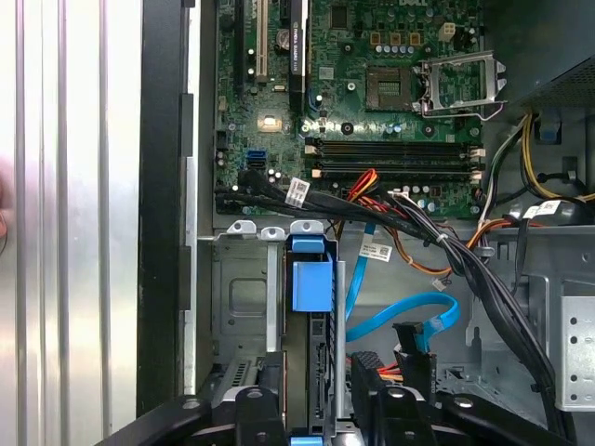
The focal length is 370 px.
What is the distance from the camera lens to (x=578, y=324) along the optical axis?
0.630ft

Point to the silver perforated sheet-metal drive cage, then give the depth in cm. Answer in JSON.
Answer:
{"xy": [581, 353], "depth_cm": 19.2}

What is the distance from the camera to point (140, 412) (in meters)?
0.174

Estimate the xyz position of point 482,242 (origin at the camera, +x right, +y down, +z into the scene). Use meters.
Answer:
(0.162, 0.013, 0.316)

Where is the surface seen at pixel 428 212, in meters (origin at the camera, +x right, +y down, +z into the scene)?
(0.121, -0.013, 0.336)

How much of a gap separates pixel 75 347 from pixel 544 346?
0.392m

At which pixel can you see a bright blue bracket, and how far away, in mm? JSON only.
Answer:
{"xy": [310, 279], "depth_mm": 195}

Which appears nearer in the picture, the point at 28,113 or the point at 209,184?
the point at 209,184

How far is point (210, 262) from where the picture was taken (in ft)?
1.107

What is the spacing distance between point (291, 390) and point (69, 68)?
1.171 ft

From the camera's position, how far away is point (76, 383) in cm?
34.7

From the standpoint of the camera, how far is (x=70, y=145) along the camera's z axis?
0.349 meters

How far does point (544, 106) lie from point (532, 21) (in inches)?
2.72

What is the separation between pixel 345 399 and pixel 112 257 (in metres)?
0.257

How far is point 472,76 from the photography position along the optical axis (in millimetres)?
339

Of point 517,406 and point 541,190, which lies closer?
point 517,406

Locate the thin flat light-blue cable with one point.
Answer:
[447, 318]

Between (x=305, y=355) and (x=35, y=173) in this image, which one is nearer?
(x=305, y=355)

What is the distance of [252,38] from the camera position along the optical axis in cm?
33.3

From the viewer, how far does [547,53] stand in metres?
0.264
